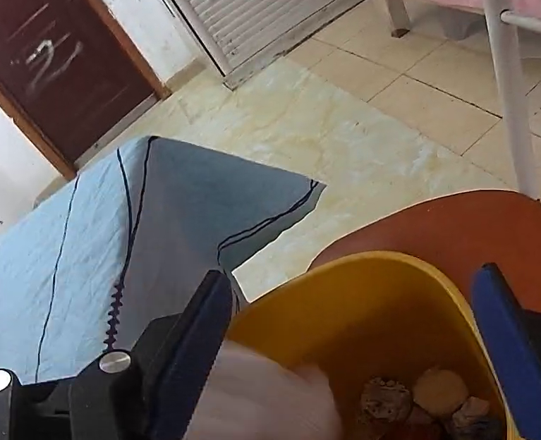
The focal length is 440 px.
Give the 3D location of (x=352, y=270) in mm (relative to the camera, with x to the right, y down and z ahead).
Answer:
(59, 37, 313)

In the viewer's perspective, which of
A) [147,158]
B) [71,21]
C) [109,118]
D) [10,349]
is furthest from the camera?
[109,118]

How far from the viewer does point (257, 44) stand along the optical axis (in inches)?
81.91

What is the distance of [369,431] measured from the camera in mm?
418

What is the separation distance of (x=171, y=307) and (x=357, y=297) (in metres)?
0.143

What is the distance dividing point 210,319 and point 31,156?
2.882m

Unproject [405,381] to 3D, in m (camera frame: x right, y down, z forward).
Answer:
(0.137, 0.176, 0.424)

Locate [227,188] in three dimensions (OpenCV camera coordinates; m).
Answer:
(-0.045, -0.032, 0.445)

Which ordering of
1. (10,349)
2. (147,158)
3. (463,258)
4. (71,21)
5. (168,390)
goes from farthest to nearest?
(71,21) > (463,258) > (147,158) > (10,349) > (168,390)

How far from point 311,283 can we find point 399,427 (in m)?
0.205

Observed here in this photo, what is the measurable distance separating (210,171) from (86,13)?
235.9cm

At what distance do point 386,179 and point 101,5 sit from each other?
198.1cm

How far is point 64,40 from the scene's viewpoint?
2.241 m

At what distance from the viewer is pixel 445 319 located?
0.303 meters

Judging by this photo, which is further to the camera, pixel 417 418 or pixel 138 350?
pixel 417 418

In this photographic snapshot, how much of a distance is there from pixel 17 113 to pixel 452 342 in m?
2.715

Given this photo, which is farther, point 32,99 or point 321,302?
point 32,99

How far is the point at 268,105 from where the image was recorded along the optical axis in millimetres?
1880

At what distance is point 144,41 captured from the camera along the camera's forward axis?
7.917 feet

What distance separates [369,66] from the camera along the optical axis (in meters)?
1.665

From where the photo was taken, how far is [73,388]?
0.243 ft

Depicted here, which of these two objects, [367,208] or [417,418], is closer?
[417,418]

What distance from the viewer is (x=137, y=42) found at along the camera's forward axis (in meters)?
2.399
